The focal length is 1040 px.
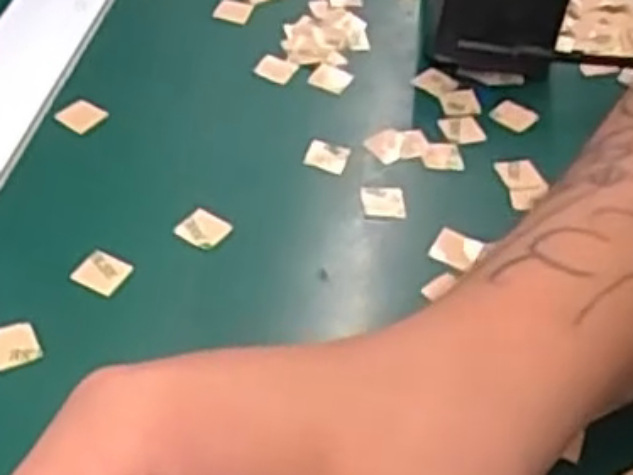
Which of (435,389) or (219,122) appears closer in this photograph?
(435,389)

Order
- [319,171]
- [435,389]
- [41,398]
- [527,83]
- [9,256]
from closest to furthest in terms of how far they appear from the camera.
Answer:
[435,389] → [41,398] → [9,256] → [319,171] → [527,83]

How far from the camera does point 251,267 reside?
358 millimetres

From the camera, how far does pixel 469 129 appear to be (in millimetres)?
417

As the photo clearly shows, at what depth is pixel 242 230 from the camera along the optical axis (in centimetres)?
36.6

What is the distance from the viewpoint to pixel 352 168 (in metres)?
0.395

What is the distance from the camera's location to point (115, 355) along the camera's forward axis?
0.325 m

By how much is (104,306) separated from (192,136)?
9.1 centimetres

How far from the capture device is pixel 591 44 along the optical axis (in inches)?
18.53

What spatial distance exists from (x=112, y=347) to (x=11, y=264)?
4.7cm

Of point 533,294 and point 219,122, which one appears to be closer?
point 533,294

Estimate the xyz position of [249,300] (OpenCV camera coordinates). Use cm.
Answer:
(-2.2, 2.1, 34.9)

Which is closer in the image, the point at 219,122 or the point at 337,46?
the point at 219,122

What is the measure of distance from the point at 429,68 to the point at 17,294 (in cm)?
20.3

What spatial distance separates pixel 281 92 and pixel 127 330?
14.0cm

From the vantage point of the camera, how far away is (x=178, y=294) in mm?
344

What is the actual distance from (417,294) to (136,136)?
0.124 meters

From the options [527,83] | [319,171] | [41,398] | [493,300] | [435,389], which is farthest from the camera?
[527,83]

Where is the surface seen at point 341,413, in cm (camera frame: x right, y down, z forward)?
(0.5, 3.3, 20.2)

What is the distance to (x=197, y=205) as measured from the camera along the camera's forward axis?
0.367 m

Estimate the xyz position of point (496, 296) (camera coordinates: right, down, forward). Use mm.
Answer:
(40, 13, 240)

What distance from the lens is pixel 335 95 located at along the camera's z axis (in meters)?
0.427

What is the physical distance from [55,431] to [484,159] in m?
0.247
